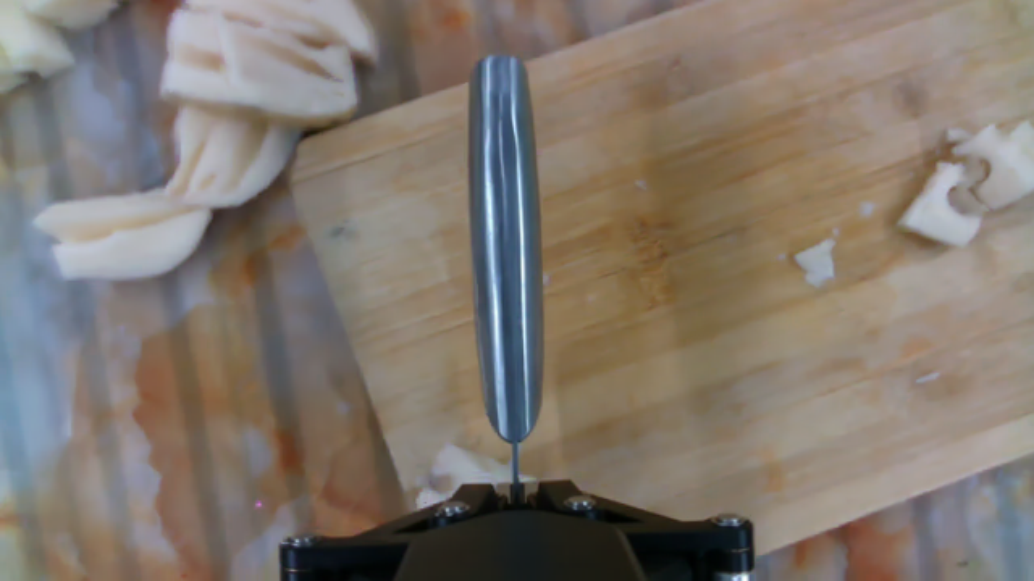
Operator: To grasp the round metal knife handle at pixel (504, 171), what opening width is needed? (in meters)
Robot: 0.015 m
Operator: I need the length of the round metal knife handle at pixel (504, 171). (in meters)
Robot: 0.087 m
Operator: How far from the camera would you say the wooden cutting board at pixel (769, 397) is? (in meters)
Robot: 0.322 m
